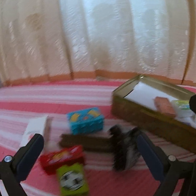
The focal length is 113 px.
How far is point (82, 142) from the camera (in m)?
0.17
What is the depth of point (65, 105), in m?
0.29
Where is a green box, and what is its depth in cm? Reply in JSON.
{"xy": [73, 180], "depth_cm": 10.7}
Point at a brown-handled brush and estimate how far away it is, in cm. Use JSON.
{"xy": [108, 145], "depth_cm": 16.8}
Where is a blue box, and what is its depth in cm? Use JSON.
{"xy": [85, 120], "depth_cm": 19.7}
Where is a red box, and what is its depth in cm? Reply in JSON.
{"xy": [62, 159], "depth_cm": 13.1}
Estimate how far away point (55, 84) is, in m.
0.42
